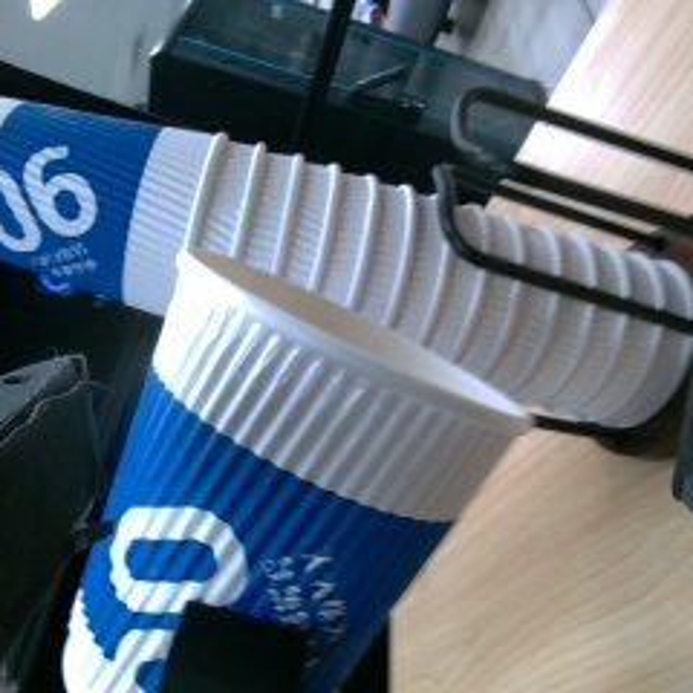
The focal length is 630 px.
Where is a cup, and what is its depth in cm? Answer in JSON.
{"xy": [319, 440], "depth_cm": 9.9}
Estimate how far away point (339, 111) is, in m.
1.41
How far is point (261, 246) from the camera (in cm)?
22.3
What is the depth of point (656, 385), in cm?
25.6
